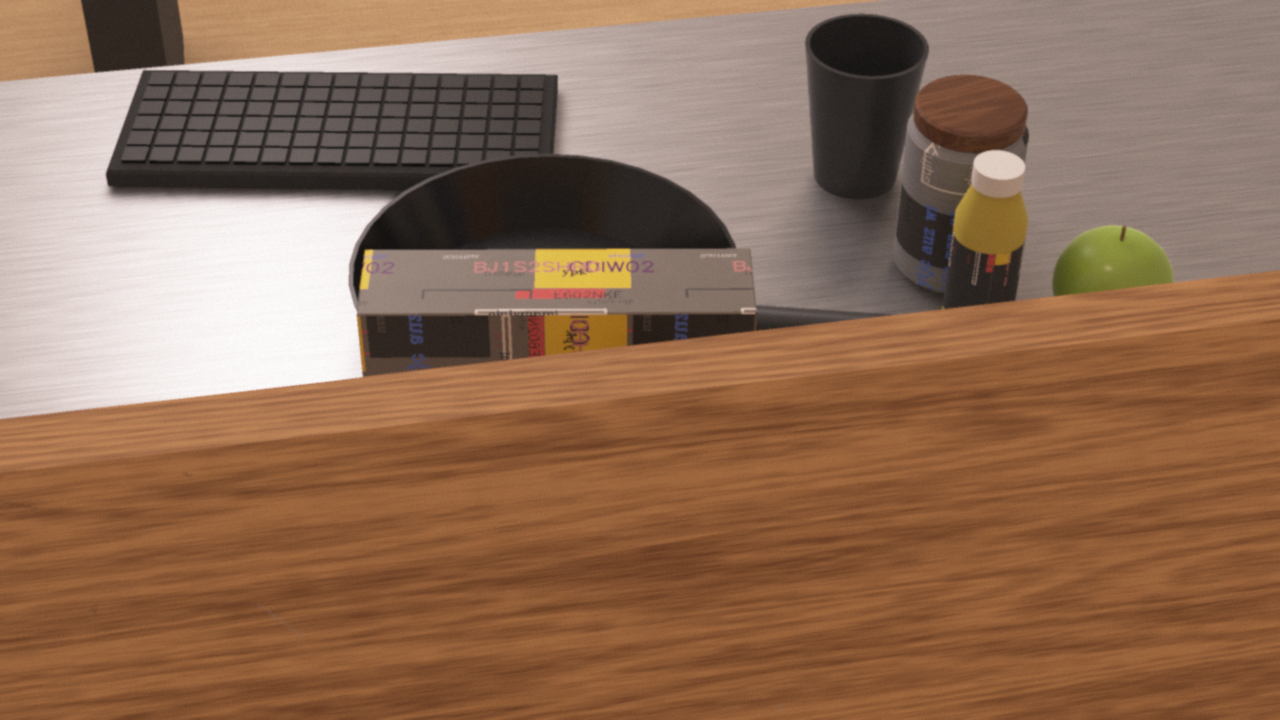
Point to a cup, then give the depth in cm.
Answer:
[861,105], 131.9 cm

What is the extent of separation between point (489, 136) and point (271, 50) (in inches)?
78.35

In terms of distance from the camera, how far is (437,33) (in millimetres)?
3344

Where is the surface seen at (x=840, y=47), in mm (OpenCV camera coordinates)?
(135, -211, 1372)

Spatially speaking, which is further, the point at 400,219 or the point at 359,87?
the point at 359,87

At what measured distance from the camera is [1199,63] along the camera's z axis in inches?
59.66

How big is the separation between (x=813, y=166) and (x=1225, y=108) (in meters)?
0.318

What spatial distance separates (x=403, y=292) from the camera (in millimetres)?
1038

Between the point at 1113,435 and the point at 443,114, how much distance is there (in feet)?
3.045

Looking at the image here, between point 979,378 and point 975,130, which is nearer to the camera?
point 979,378

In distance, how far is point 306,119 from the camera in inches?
55.79

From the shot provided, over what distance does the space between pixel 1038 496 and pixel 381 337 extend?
0.530 m

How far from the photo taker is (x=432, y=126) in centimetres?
141.7

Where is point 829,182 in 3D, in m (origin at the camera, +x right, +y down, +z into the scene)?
(0.128, -0.120, 1.378)

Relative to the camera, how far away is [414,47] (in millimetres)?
1523

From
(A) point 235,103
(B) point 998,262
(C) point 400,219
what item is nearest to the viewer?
(B) point 998,262

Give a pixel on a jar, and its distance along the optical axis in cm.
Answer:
(947, 164), 123.3 cm

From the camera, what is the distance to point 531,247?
4.357 ft

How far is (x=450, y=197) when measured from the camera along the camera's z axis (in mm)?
1322
